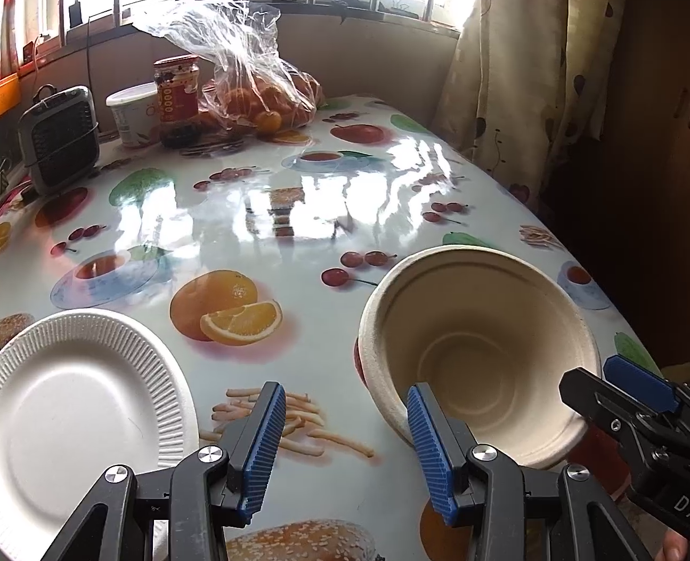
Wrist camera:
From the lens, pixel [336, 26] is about 55.1 cm away.
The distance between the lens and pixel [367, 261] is 26.5 cm.
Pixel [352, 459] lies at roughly 15.4 cm from the camera.
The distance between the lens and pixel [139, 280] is 22.2 cm.
